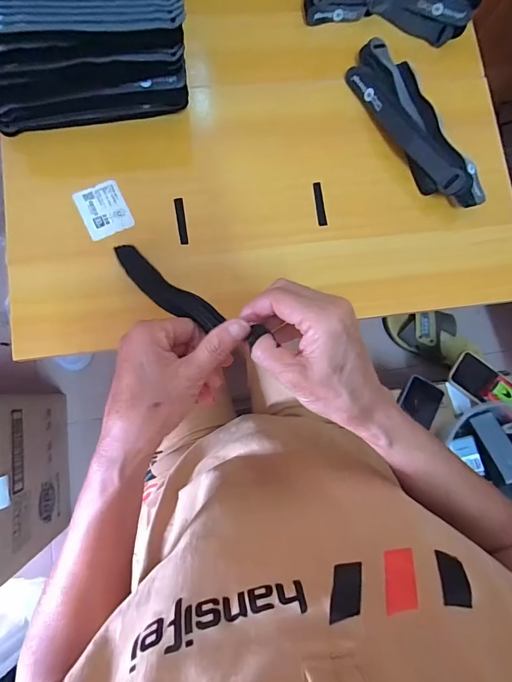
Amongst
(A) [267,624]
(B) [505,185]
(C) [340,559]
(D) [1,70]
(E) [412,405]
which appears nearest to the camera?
(A) [267,624]

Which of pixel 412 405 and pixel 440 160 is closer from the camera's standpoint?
pixel 440 160

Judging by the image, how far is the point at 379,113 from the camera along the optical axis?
1.501 ft

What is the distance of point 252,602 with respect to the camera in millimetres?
204

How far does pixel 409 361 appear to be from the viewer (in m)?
0.934

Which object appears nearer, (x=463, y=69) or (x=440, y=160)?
(x=440, y=160)

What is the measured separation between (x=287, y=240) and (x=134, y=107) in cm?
22.3

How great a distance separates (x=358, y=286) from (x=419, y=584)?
0.338m

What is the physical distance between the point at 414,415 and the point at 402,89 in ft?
1.839

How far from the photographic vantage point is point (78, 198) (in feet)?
1.389

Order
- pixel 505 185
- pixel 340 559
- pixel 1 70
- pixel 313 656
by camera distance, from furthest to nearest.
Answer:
pixel 505 185
pixel 1 70
pixel 340 559
pixel 313 656

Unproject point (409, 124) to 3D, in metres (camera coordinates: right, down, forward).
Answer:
(0.179, -0.253, 0.448)

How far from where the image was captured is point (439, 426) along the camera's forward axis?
77.6 centimetres

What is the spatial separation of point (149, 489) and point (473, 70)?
67.2cm

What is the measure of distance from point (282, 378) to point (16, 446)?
1.931ft

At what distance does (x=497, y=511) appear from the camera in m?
0.301

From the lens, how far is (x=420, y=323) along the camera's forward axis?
36.28 inches

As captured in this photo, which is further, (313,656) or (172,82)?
(172,82)

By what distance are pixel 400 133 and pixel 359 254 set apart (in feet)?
0.483

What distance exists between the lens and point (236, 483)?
0.323 metres

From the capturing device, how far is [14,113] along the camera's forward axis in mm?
397

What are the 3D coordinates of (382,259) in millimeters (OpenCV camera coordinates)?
(155, -100, 471)

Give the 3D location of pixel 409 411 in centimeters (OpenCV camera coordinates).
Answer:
(30.1, 13.6, 76.1)
